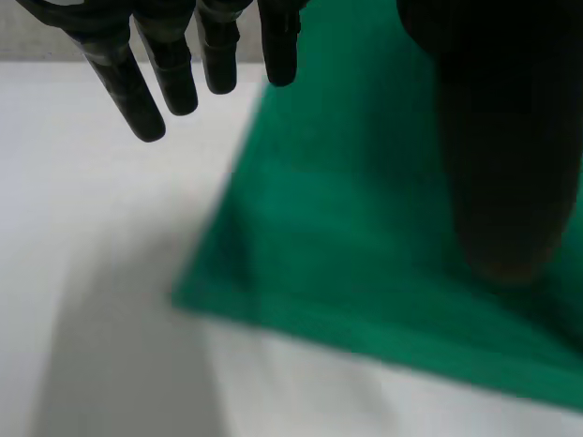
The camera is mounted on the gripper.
point x=32, y=69 z-depth	554 millimeters.
measured depth of point x=9, y=58	591 millimeters.
point x=61, y=72 compared to point x=195, y=49, nearer	Point x=61, y=72.
